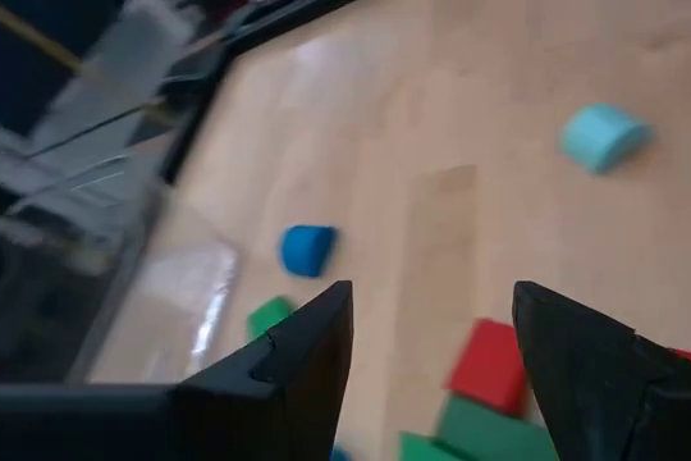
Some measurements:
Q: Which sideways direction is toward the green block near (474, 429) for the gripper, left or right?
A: Right.
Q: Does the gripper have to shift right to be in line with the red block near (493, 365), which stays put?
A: Yep.
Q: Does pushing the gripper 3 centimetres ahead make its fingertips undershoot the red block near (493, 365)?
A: Yep.
